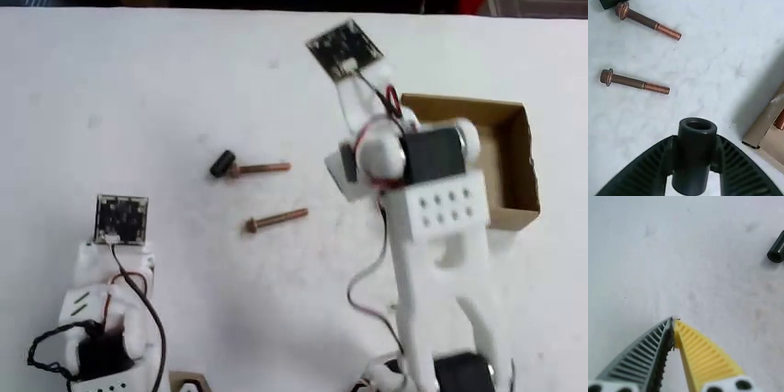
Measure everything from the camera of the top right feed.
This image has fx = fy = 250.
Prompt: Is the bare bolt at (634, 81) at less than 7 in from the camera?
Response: no

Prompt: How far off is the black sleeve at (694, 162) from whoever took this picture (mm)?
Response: about 123 mm

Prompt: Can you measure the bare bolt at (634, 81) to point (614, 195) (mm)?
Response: about 187 mm

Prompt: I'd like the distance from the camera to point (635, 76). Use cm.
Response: about 27.7 cm

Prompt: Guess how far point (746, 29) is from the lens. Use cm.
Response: about 28.8 cm

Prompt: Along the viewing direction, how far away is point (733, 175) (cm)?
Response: about 9.9 cm

